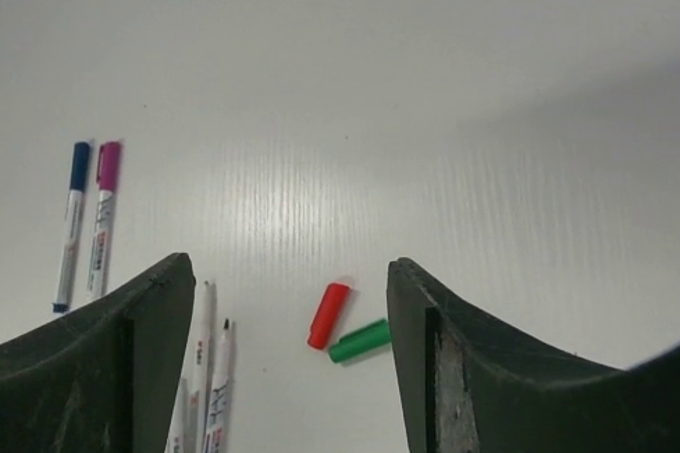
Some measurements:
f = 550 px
(1) If you push the magenta-capped pen at pixel (110, 150) sideways from its left side, as seen from the camera, does it move toward the gripper or away from the gripper?
a) toward the gripper
b) away from the gripper
Solution: a) toward the gripper
(2) In image terms, which way, left or right, should the gripper shift to go from the red cap at pixel (335, 292) over to the blue-capped pen at pixel (82, 149)?
a) right
b) left
Solution: b) left
(3) Which word wrongly describes where the blue-capped pen at pixel (82, 149) is relative to the red cap at pixel (335, 292), left or right?
a) left
b) right
Solution: b) right
(4) Is nudging the magenta-capped pen at pixel (110, 150) to the left in the camera frame the way to close the gap between it and the gripper?
a) no
b) yes
Solution: a) no
